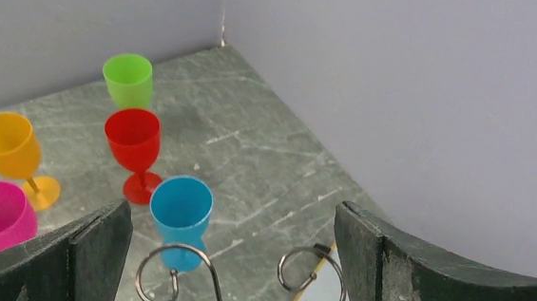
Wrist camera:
- the blue cup left/right of gripper: Left
- TCP to the blue cup along tool axis: 22.8 centimetres
